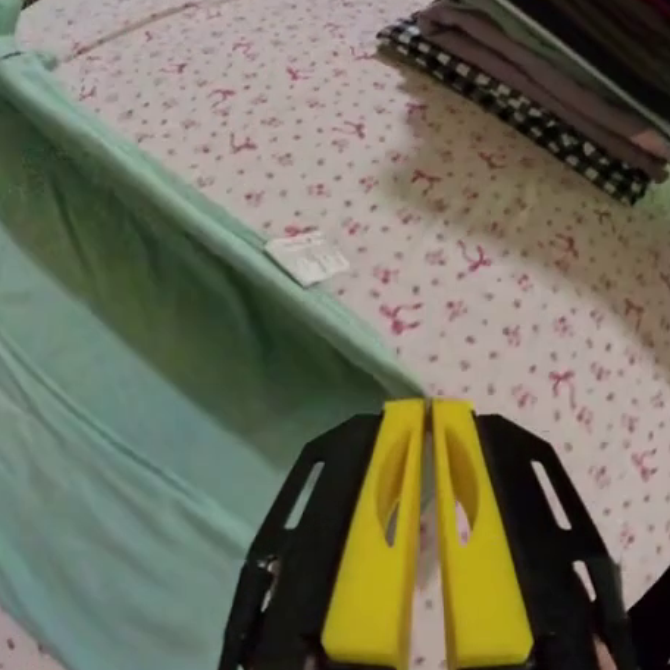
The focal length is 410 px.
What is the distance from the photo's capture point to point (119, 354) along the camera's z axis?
0.260 metres

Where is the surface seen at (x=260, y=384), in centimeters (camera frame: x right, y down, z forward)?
(-4.7, 2.9, 25.6)

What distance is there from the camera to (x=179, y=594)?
0.201 m

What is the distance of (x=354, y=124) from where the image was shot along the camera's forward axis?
383 millimetres

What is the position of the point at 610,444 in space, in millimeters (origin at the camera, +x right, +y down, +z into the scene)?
(209, 79, 259)

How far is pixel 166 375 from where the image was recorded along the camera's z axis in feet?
0.838

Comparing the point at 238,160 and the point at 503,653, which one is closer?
the point at 503,653

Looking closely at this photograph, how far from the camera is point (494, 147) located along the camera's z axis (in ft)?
1.286

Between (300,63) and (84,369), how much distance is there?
387 millimetres

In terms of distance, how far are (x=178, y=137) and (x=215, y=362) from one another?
0.775 feet

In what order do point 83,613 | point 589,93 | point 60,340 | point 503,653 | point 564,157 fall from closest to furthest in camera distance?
point 503,653 < point 83,613 < point 60,340 < point 589,93 < point 564,157

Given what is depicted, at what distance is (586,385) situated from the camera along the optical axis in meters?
0.279

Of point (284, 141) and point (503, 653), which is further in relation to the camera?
point (284, 141)

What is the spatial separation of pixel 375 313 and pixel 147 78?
0.386 meters

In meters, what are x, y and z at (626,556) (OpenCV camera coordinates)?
(0.210, 0.158, 0.219)

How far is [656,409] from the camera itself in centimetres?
27.5

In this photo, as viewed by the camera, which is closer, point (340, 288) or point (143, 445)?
point (143, 445)

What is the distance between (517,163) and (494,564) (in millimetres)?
422

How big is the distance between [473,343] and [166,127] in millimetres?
346

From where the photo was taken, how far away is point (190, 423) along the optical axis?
0.243m

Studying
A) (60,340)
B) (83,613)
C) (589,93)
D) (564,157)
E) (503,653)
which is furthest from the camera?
(564,157)

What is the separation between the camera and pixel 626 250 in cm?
35.2

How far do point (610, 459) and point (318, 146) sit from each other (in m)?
0.363
